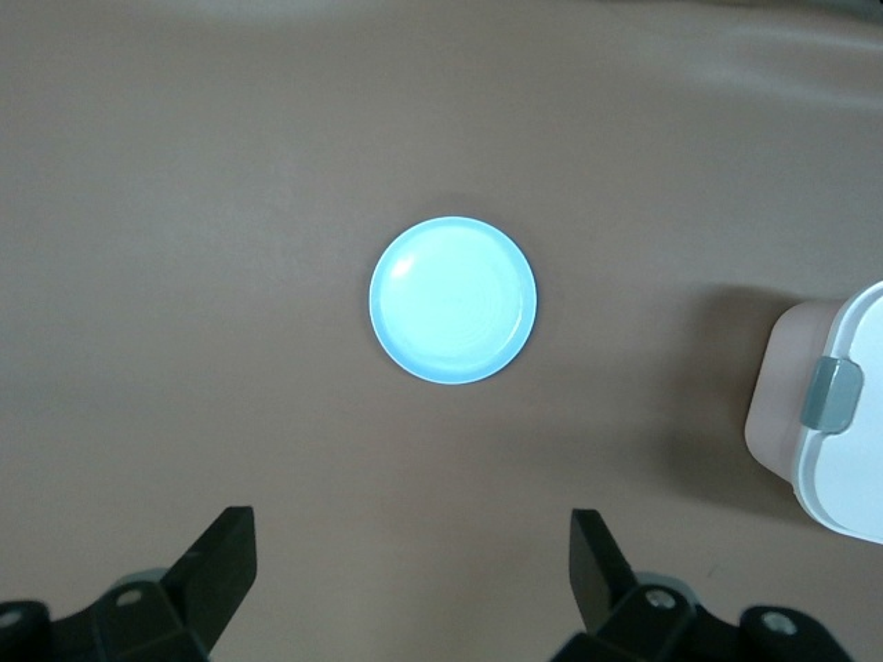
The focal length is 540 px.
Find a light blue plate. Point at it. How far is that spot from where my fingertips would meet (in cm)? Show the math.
Where the fingertips would meet: at (412, 539), depth ≈ 16.4 cm
Light blue plate: at (451, 299), depth ≈ 60.8 cm
Ahead = object depth - fingertip depth = 60.8 - 16.4 = 44.4 cm
Right of the fingertips ≈ 1.7 cm
Down from the fingertips ≈ -10.4 cm
Total distance = √(ahead² + right² + down²) = √(44.4² + 1.7² + (-10.4)²) = 45.6 cm
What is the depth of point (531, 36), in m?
0.59
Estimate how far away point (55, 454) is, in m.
0.63
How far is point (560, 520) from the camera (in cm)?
63.2
